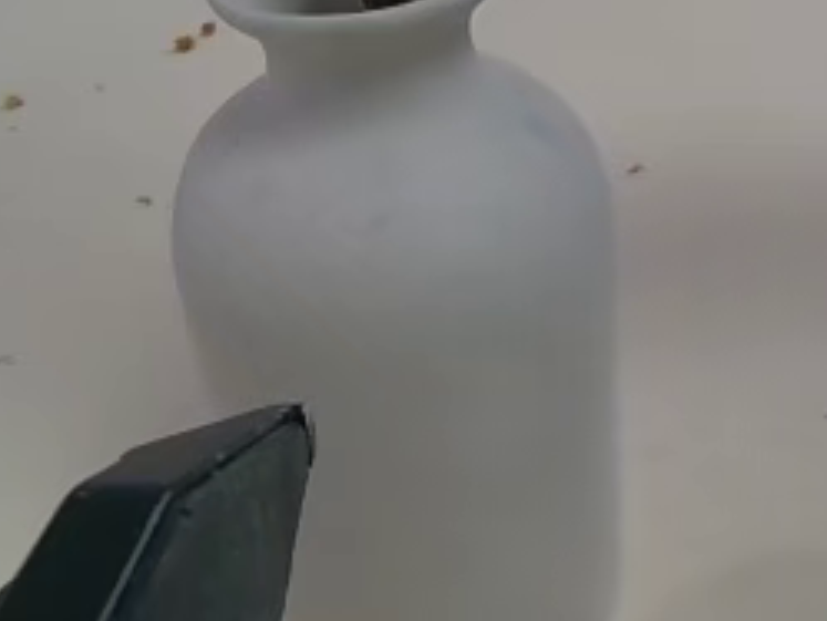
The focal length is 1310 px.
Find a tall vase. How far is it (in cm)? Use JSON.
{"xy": [393, 207], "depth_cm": 19.2}
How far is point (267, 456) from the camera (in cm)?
9.2
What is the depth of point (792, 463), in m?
0.306
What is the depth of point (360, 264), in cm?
19.3
